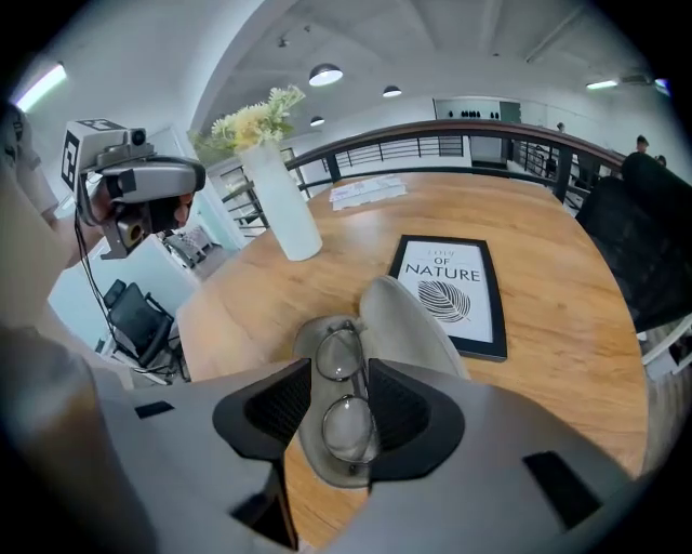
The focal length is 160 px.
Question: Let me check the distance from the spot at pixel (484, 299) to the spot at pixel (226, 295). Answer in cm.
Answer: 49 centimeters.

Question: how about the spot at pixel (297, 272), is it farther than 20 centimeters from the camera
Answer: Yes.

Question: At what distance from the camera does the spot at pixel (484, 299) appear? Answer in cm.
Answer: 17 centimeters.

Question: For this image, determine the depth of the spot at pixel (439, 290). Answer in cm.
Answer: 20 centimeters.

